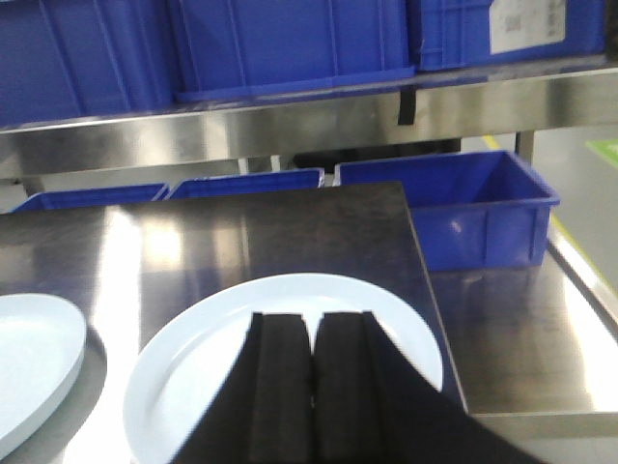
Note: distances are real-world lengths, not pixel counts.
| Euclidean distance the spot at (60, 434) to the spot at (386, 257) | 26 centimeters |
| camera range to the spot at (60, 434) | 28 centimeters |
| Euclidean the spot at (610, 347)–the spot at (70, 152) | 90 centimeters |
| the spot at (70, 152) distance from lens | 59 centimeters |
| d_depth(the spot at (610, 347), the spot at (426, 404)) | 75 centimeters |
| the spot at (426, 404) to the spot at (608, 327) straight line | 97 centimeters |
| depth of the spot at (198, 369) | 31 centimeters |
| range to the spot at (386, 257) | 41 centimeters |
